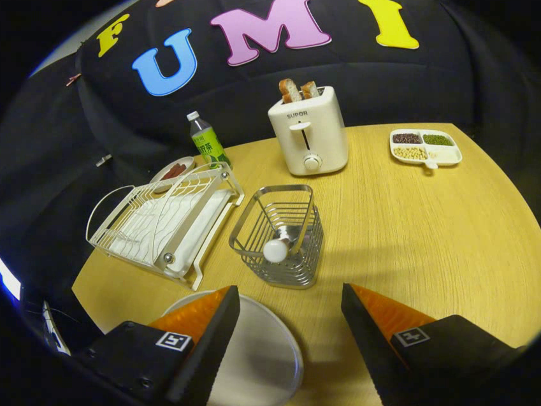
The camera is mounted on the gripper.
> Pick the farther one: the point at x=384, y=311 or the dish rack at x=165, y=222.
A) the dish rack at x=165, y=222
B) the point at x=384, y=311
A
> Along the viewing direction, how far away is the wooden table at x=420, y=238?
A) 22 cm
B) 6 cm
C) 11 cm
A
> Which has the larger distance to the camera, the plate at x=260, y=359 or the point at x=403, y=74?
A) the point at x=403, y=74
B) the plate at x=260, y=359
A
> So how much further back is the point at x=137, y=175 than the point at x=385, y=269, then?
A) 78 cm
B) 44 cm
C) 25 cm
A
